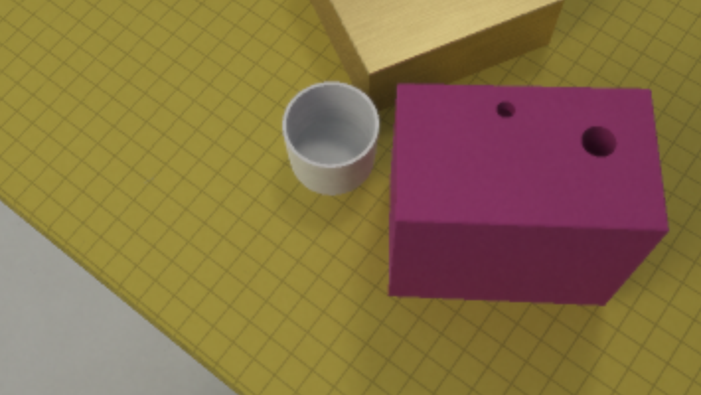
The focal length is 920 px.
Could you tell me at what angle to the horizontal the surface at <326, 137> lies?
approx. 0 degrees
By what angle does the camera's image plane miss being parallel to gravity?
approx. 68 degrees
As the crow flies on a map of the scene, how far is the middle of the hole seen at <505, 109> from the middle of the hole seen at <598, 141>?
approx. 1.1 in
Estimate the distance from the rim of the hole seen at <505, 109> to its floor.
approx. 0.2 in
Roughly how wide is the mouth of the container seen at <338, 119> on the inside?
approx. 1.3 in
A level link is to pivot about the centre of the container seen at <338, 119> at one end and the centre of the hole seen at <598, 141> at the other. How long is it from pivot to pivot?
approx. 3.5 in
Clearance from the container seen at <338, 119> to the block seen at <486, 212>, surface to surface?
approx. 0.3 in
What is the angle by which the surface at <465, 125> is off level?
approx. 0 degrees
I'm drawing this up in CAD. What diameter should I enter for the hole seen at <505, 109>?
approx. 0.2 in
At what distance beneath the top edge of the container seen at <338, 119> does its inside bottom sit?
approx. 1.0 in
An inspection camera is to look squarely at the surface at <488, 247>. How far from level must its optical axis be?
approx. 0 degrees
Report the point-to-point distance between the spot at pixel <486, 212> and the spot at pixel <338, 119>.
approx. 4.4 in
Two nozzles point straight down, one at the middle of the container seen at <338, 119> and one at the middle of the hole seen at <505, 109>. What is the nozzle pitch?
approx. 2.3 in
